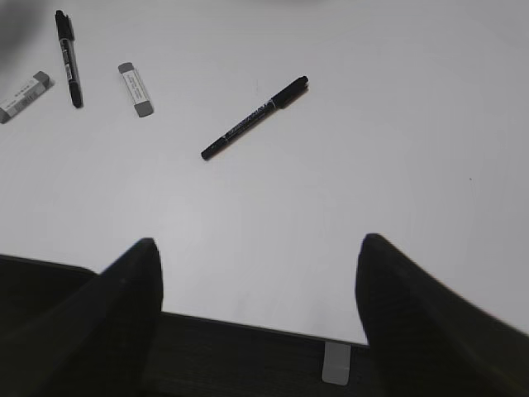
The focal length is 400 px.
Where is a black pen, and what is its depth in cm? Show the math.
Pixel: (282, 99)
Endpoints: (202, 158), (307, 80)
Span in pixels = sqrt((307 - 202)^2 + (158 - 80)^2) = 131 px
Actual span ≈ 13.5 cm
Depth = focal length * actual span / span in pixels = 400 * 13.5 / 131 = 41.2 cm
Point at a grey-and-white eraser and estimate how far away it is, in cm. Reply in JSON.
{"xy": [136, 88], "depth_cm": 40.6}
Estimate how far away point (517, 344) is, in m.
0.068
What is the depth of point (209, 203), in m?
0.359
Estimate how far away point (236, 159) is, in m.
0.381
